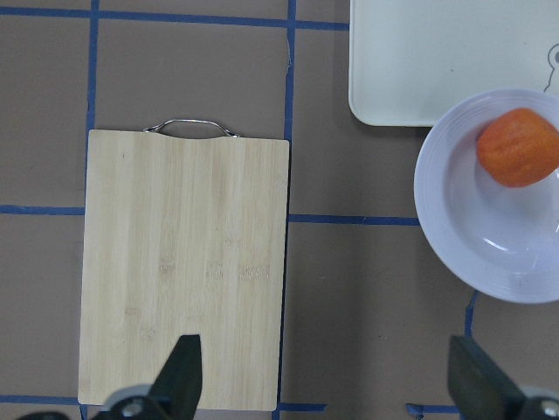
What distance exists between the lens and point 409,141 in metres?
0.510

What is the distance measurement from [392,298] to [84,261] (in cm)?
38.2

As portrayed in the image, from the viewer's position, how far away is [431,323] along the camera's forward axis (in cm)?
51.1

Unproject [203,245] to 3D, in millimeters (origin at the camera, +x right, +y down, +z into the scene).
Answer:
(-96, 41, 492)

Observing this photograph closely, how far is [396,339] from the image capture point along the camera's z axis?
510 mm

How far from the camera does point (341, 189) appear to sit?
50.7cm

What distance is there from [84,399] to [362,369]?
0.346 meters

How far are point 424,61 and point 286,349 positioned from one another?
1.311 feet

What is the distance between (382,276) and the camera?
1.671 feet

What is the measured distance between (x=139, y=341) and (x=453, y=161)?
431 mm

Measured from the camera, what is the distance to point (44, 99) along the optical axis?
1.623ft

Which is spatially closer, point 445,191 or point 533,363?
point 445,191

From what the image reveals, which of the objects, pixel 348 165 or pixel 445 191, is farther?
pixel 348 165

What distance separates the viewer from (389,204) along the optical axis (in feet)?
1.673

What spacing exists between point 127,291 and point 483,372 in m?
0.448

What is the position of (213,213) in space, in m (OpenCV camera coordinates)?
(-0.083, 0.003, 0.492)

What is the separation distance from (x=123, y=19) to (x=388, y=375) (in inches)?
21.69

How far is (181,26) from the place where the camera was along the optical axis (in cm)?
49.8

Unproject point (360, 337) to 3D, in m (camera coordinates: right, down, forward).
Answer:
(0.099, 0.158, 0.510)

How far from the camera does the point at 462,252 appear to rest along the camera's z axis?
47.3 centimetres
